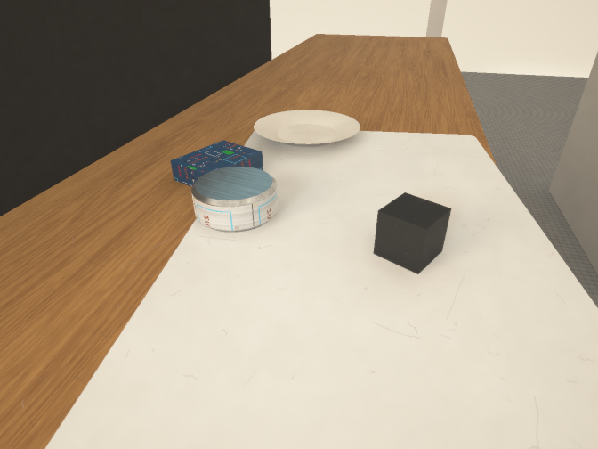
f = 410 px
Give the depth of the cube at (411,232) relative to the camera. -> approx. 32.4cm
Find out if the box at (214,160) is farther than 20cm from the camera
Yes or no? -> yes
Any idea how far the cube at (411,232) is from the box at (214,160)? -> approx. 25.7cm
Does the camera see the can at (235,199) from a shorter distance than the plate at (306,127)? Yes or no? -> yes
